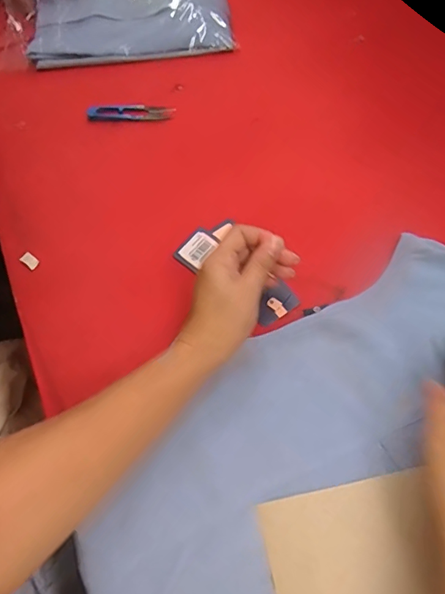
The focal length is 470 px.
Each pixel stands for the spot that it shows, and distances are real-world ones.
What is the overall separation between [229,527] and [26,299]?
28.5cm

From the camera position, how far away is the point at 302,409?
0.408 metres

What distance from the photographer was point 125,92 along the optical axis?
587mm

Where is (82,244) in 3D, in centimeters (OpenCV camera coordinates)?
(-15.3, -5.7, 51.3)

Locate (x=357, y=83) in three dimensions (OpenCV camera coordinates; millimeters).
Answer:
(170, -271, 588)

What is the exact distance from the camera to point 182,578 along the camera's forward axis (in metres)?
0.362

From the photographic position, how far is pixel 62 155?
547 mm

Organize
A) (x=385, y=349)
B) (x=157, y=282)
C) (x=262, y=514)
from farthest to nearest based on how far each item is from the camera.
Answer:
(x=157, y=282) > (x=385, y=349) > (x=262, y=514)

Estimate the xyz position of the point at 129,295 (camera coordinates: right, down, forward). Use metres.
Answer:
(-0.099, -0.002, 0.503)

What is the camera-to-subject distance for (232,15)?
624 mm

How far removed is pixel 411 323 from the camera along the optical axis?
0.443 m

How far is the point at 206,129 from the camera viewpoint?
22.22 inches

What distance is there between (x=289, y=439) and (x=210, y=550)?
0.338ft

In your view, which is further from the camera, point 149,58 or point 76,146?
point 149,58

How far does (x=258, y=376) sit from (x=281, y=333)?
0.045 meters

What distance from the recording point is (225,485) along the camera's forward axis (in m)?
0.384

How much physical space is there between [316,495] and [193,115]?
438 mm

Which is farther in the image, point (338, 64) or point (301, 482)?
point (338, 64)

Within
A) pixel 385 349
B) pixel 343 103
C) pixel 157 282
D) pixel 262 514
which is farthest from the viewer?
pixel 343 103

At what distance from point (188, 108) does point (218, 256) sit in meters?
0.276

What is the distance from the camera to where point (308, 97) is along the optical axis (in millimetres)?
580

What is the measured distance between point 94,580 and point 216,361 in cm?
18.4

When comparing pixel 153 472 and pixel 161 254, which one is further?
pixel 161 254
